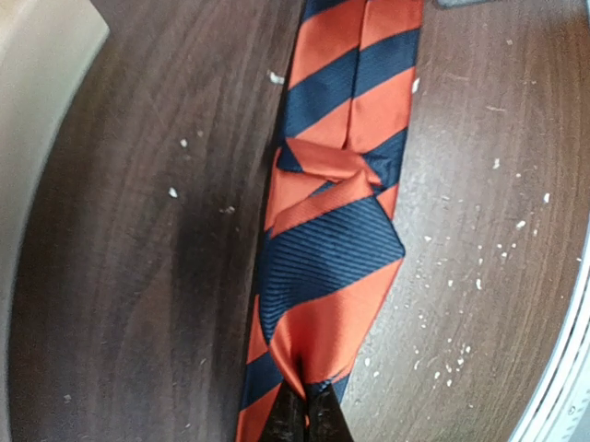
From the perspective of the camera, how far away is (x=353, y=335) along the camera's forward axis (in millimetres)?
78

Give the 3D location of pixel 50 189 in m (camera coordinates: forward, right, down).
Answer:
(0.112, -0.119, -0.019)

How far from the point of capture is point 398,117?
13.2 cm

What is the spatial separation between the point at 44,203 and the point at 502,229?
241 millimetres

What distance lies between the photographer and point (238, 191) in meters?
0.128

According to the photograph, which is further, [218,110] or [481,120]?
[481,120]

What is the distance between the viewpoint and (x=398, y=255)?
0.255 feet

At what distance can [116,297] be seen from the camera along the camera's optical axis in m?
0.122

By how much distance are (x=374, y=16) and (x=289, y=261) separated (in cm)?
13.1

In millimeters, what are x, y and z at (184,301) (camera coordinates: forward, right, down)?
(127, -52, 31)

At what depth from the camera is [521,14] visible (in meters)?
0.148

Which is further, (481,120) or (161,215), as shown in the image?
(481,120)

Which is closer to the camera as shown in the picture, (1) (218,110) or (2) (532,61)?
(1) (218,110)

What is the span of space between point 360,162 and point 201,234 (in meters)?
0.073

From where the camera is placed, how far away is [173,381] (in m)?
0.129

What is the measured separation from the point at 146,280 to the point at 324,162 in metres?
0.092

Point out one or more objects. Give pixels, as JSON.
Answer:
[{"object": "tie", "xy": [332, 249]}]

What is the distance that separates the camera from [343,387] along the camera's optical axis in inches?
5.60
